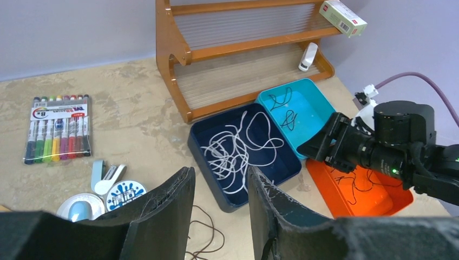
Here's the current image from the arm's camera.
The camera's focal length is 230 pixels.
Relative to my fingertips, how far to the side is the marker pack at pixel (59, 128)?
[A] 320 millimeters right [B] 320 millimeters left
[B] 320 millimeters left
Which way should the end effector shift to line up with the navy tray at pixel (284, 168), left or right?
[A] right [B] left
[A] right
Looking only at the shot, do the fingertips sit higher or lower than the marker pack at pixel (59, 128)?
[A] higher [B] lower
[B] lower
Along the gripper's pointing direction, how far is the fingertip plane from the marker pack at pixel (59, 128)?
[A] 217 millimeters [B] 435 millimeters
[A] 217 millimeters
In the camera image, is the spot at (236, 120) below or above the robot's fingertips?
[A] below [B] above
[B] above
